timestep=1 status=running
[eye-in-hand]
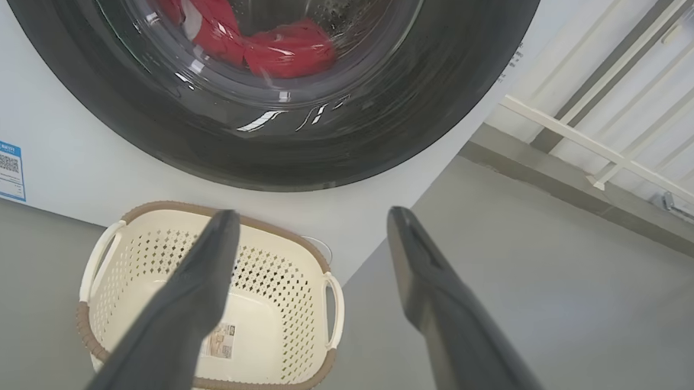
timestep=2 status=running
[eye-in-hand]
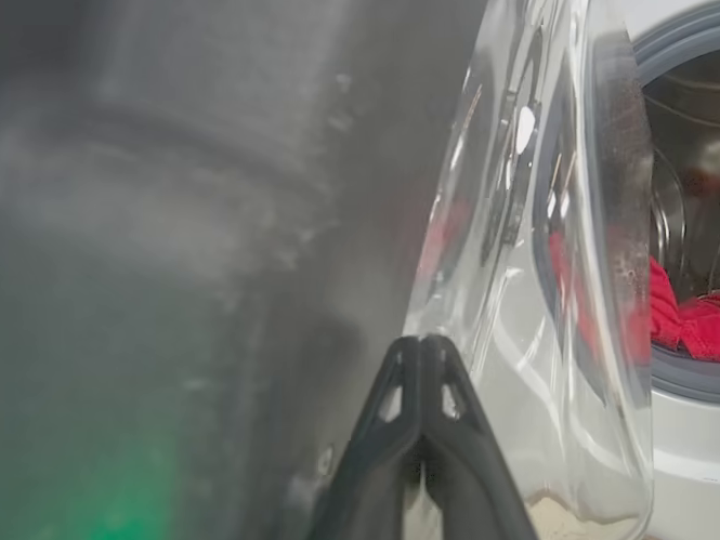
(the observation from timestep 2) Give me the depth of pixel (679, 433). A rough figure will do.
Roughly 473 millimeters from the viewpoint.
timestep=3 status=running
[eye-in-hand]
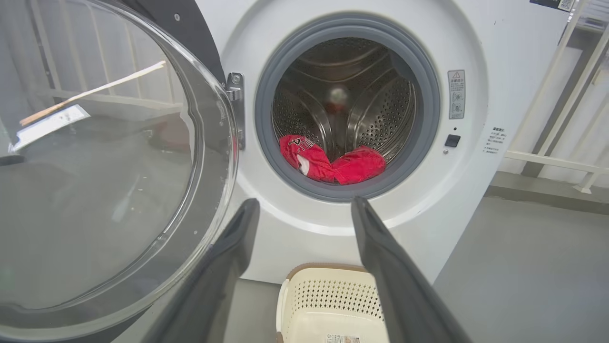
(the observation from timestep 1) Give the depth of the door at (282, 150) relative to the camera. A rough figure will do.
Approximately 404 millimeters.
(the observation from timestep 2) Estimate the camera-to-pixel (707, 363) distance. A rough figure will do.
Around 457 millimeters.
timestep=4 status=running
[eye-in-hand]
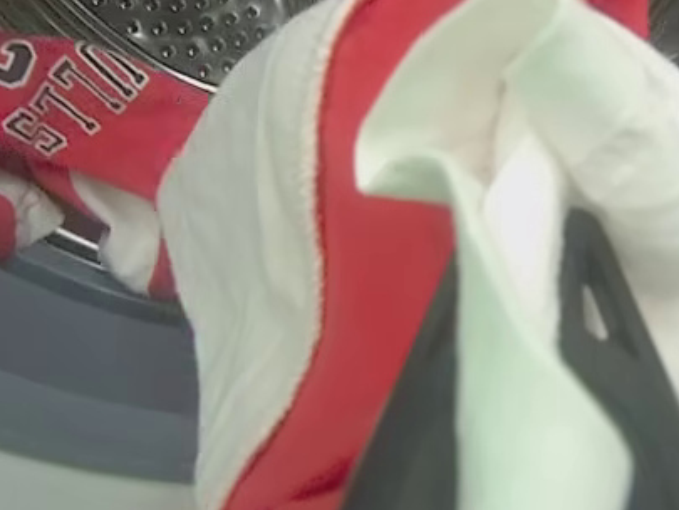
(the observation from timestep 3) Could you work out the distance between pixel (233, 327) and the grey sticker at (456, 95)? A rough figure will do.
Estimated: 646 millimeters.
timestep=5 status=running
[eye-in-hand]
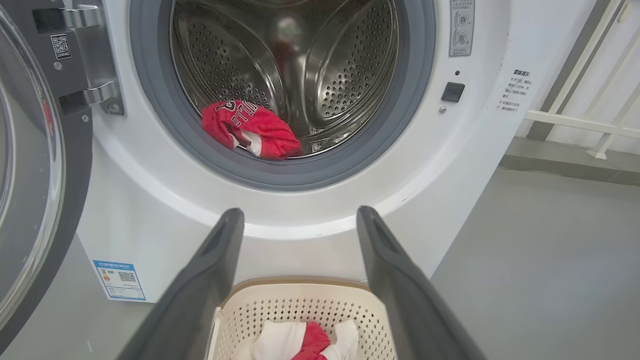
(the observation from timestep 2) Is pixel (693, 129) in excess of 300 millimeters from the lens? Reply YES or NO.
YES.
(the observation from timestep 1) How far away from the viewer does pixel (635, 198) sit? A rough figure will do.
Looks like 1602 millimeters.
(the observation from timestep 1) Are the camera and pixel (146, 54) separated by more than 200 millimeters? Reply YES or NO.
YES.
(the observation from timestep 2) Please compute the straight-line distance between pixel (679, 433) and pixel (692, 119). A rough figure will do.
approx 380 millimeters
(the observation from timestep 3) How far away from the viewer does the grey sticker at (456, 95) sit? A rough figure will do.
375 millimeters or so.
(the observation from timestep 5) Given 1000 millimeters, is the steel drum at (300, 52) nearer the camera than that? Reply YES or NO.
YES.
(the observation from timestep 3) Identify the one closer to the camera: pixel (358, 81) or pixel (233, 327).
That's pixel (233, 327).
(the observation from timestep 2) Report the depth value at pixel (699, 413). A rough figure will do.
Roughly 458 millimeters from the viewpoint.
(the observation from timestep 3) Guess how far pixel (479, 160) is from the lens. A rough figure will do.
Close to 403 millimeters.
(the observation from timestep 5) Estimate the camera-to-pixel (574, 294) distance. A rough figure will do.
The camera is 716 millimeters from pixel (574, 294).
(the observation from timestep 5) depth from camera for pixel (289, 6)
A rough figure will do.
Approximately 507 millimeters.
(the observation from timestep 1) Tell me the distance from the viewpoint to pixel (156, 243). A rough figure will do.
Looks like 506 millimeters.
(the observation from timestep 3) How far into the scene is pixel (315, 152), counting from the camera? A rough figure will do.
Around 523 millimeters.
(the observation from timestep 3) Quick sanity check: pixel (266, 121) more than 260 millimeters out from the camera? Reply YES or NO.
YES.
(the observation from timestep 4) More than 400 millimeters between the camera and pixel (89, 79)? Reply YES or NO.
NO.
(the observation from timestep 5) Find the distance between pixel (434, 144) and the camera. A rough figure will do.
It's about 371 millimeters away.
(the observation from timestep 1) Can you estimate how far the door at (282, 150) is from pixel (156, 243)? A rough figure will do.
I get 248 millimeters.
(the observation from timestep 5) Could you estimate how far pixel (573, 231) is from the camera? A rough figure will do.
I'd say 920 millimeters.
